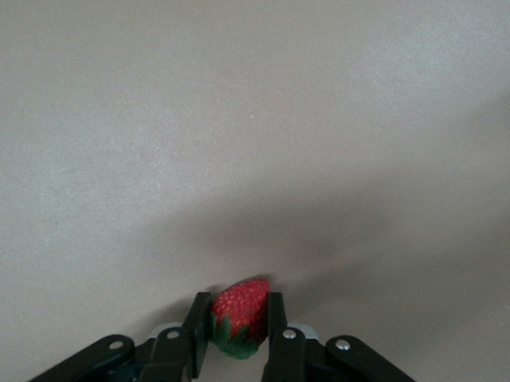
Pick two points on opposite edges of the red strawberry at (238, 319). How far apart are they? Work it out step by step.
True span ≈ 3.5 cm
Edge pixels: (237, 357), (240, 281)
Span in the image = √((240 − 237)² + (357 − 281)²) = 76 px
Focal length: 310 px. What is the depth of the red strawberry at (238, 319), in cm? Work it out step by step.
Depth = focal length × true span ÷ span in the image = 310 × 3.5 ÷ 76 = 14.3 cm
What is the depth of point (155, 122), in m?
0.163
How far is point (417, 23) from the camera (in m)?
0.179
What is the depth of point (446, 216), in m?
0.182
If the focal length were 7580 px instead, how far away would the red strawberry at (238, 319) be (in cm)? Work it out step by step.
Depth = focal length × true span ÷ span in the image = 7580 × 3.5 ÷ 76 = 349.1 cm
